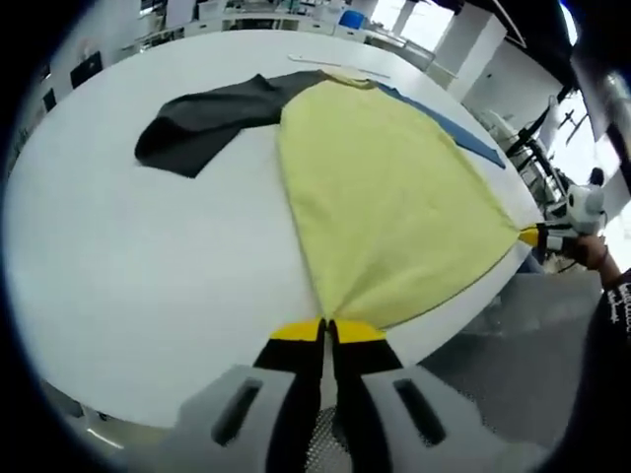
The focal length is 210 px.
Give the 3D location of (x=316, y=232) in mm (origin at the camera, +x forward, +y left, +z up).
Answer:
(168, 6, -1)

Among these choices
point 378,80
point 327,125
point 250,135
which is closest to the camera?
point 250,135

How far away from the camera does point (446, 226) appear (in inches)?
8.40

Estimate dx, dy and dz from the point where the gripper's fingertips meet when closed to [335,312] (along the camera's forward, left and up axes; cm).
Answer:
(0.8, -1.0, -0.4)

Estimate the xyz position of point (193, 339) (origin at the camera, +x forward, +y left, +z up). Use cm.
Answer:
(10.7, 9.0, -7.4)

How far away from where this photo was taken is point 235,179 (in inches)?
6.85

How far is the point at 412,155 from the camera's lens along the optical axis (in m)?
0.262

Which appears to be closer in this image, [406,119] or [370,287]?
[370,287]

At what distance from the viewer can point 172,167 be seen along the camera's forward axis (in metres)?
0.161

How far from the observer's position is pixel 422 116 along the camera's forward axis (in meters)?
0.343

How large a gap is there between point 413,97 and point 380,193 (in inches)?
16.67

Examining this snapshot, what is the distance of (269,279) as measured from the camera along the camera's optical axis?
5.63 inches

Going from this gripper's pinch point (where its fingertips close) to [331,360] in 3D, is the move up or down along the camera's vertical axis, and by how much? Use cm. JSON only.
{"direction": "down", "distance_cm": 3.9}

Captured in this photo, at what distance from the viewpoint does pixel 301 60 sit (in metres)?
0.372

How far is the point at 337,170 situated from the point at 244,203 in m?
0.098

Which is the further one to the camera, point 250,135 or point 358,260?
point 250,135

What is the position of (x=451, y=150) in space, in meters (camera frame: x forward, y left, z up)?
(0.315, -0.236, 0.151)

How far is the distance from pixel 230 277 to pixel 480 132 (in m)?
0.812

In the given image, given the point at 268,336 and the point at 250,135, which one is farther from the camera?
the point at 250,135

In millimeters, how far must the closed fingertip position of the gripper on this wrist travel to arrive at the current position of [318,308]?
18

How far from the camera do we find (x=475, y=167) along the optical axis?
334mm

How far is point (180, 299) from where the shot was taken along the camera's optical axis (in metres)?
0.117

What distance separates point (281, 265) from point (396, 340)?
0.109 meters

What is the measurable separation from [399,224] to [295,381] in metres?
0.168

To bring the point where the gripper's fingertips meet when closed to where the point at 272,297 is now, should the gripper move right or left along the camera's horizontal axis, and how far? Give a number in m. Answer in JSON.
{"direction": "left", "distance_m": 0.034}

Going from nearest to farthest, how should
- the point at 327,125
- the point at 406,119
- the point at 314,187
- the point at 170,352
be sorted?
the point at 170,352, the point at 314,187, the point at 327,125, the point at 406,119
